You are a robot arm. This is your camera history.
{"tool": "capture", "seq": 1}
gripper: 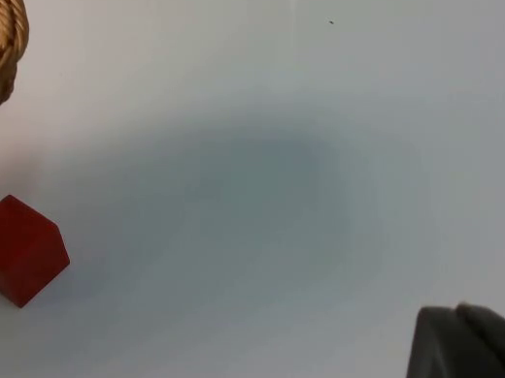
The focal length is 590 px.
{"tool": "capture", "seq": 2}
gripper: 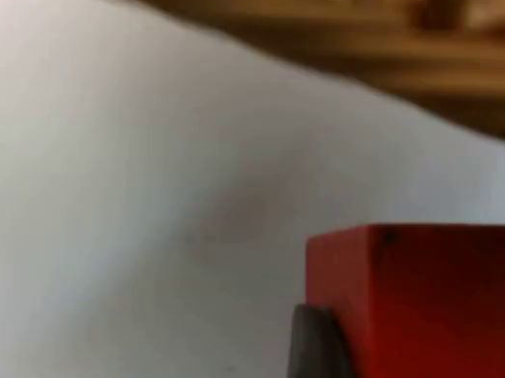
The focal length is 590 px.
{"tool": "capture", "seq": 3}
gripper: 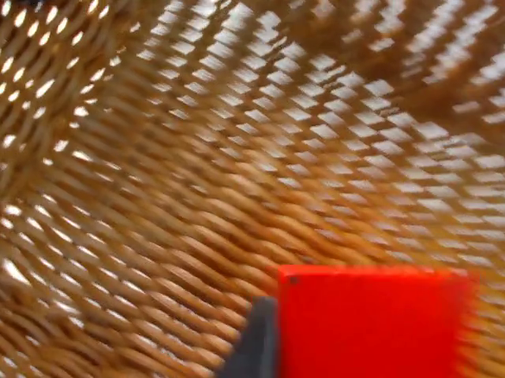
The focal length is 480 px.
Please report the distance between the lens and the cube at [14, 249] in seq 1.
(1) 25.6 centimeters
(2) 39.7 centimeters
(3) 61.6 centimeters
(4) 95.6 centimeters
2

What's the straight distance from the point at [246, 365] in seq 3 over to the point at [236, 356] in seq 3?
0.4 centimeters

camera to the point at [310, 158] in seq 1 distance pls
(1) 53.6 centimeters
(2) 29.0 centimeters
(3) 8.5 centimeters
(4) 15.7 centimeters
1

